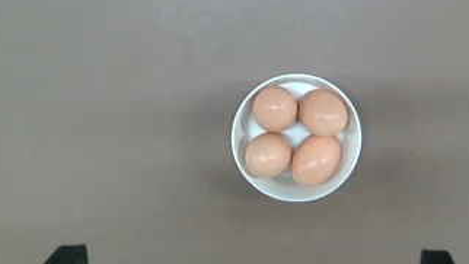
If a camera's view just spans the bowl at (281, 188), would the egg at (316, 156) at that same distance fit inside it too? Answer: Yes.
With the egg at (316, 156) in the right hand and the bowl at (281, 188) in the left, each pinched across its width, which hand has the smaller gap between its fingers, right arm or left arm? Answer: Right arm.
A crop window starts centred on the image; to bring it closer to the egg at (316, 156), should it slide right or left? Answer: Right.
